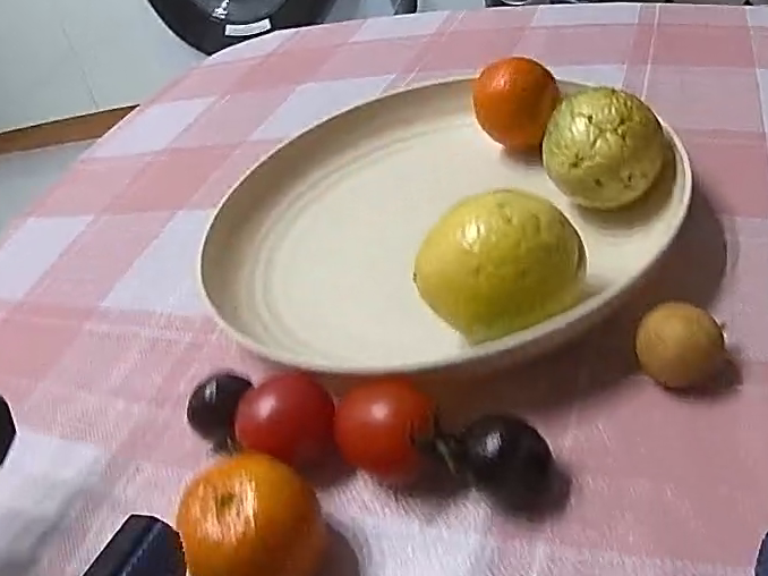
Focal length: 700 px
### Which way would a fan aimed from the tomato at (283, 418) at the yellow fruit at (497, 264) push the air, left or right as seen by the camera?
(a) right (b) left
a

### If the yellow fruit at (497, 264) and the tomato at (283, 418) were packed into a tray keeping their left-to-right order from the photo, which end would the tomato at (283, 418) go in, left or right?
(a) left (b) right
a

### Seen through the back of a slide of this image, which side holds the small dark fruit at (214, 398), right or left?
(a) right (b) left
a

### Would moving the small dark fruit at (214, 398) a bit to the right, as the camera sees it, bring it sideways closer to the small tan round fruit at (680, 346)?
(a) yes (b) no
a

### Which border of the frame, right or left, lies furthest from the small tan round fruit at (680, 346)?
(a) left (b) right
a

